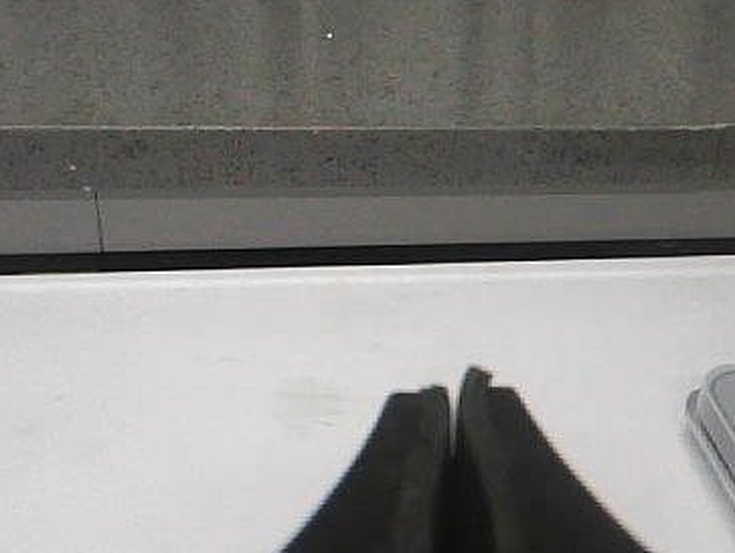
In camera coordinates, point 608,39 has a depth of 709 mm.
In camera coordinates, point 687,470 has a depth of 474 mm.
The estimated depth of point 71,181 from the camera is 578 mm.
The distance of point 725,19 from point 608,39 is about 118 mm.
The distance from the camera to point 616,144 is 584 mm.
